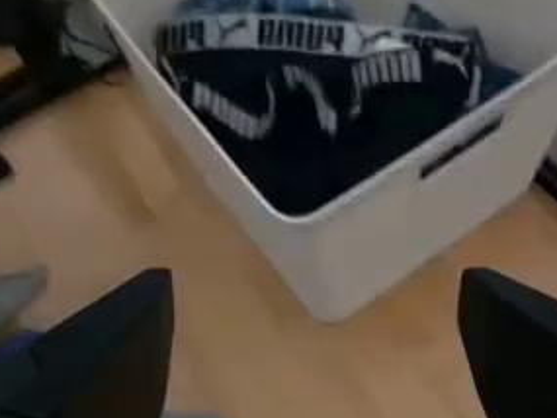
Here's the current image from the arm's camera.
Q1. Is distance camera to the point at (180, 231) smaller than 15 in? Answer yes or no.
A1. No

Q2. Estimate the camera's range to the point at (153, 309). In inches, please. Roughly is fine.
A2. 4 in

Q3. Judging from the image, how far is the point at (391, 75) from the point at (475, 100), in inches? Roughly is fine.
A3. 3 in

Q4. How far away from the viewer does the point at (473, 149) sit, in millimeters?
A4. 478 mm

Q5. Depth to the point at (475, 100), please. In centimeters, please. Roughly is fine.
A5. 52 cm

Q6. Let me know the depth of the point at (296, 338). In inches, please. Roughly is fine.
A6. 24 in

